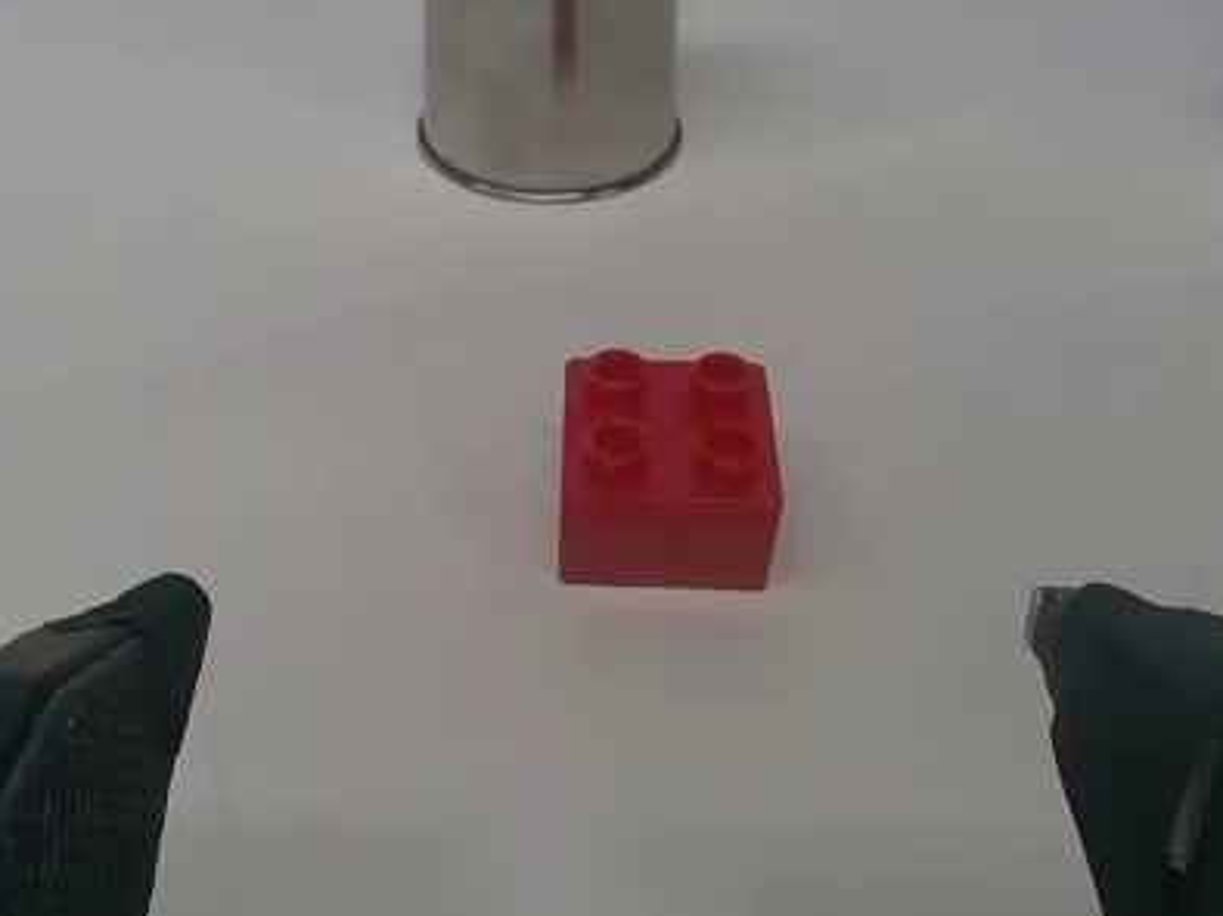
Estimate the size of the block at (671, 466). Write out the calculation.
Actual size ≈ 3.3 cm
Opposite edges: (668, 585), (675, 361)
Apparent size = √((675 - 668)² + (585 - 361)²) = 224 px
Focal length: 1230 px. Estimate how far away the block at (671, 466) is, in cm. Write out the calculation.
Depth = focal length × actual size / apparent size = 1230 × 3.3 / 224 = 18.1 cm
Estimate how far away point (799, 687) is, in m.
0.164
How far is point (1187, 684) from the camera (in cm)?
7.7
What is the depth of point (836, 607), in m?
0.174
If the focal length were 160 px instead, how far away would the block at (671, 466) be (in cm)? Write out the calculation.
Depth = focal length × actual size / apparent size = 160 × 3.3 / 224 = 2.4 cm
